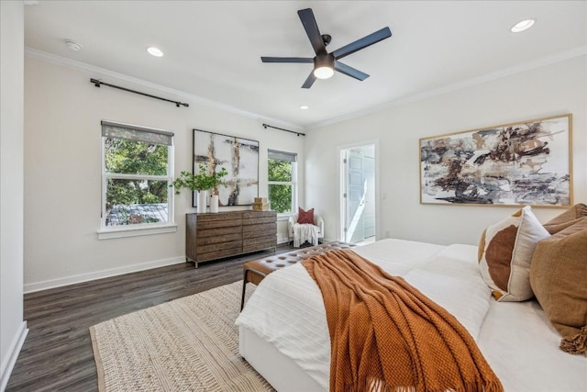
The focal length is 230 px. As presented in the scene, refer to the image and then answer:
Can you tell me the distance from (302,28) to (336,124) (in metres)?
2.90

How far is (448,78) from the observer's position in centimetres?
323

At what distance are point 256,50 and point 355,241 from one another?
164 inches

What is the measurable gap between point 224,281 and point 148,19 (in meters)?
2.89

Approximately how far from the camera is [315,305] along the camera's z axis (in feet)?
3.74

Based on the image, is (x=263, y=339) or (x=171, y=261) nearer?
(x=263, y=339)

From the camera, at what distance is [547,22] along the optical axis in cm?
217

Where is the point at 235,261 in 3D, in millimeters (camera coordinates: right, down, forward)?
(-969, 1084, 3846)

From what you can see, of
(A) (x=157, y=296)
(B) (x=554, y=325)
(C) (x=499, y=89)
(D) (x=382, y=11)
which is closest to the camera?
(B) (x=554, y=325)

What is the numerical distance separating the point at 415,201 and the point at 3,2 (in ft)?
15.3

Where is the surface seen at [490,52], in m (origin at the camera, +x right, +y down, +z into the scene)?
(2.25, -1.64, 2.64)

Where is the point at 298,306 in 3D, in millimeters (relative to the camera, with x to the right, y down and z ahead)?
(26, 573, 1202)

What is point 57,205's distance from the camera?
2.76m

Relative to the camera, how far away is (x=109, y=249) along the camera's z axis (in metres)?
3.09

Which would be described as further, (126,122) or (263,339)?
(126,122)

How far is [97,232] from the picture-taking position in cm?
301

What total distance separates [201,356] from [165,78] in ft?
11.2

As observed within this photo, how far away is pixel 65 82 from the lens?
2.81 m

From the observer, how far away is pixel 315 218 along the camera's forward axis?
17.4 ft

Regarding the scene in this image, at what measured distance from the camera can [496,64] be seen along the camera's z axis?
2.88 metres

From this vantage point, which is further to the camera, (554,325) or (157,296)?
(157,296)

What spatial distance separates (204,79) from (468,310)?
3718 millimetres

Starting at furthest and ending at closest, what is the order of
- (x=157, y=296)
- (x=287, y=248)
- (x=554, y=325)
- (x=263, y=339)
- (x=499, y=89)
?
(x=287, y=248) → (x=499, y=89) → (x=157, y=296) → (x=263, y=339) → (x=554, y=325)
